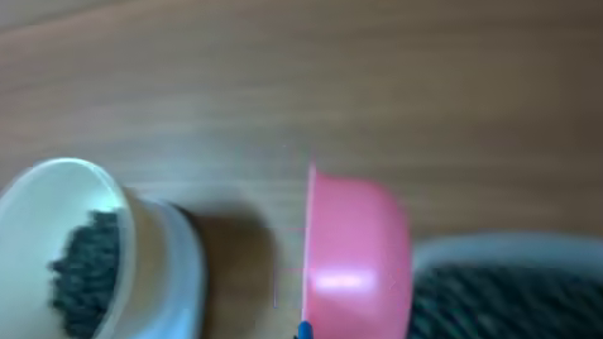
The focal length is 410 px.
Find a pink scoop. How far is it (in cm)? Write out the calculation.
Position in the image: (357, 290)
Edge pixels: (305, 269), (410, 274)
Size in pixels = sqrt((410 - 305)^2 + (274 - 269)^2) = 105 px
Actual size ≈ 3.5 cm
Depth = focal length * actual size / size in pixels = 410 * 3.5 / 105 = 13.7 cm
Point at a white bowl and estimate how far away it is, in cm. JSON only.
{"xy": [65, 187], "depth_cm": 35.5}
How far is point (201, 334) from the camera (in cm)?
36.5
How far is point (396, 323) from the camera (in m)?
0.128
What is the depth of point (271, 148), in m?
0.376
